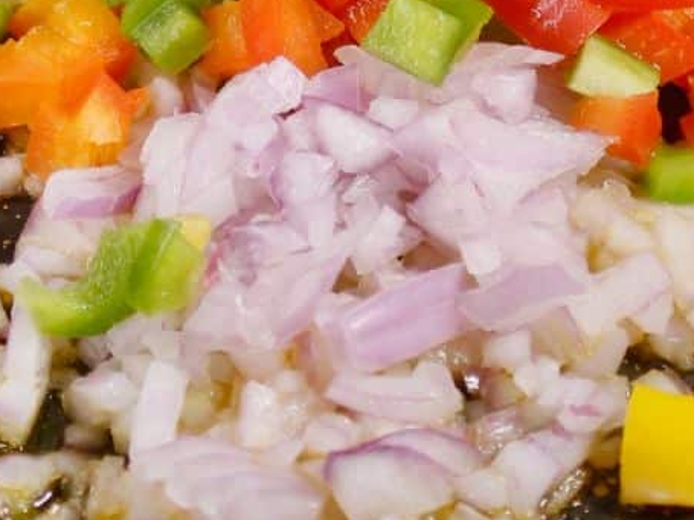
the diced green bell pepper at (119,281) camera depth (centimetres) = 36.9
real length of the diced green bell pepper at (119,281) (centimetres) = 1.9
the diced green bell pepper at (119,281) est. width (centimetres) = 0.9
